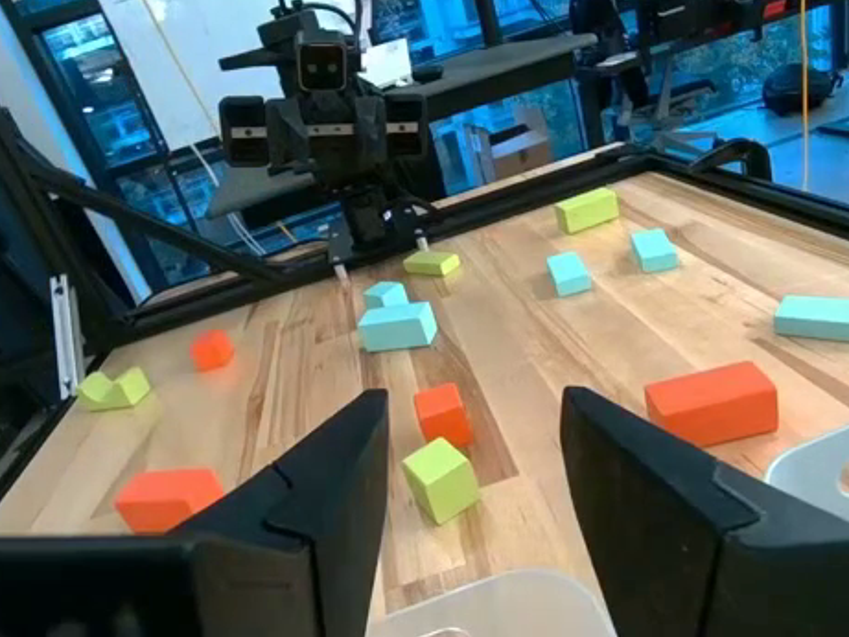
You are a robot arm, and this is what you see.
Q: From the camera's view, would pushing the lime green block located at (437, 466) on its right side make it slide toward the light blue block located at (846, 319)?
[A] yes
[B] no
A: B
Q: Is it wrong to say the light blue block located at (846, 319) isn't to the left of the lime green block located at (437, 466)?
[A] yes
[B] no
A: B
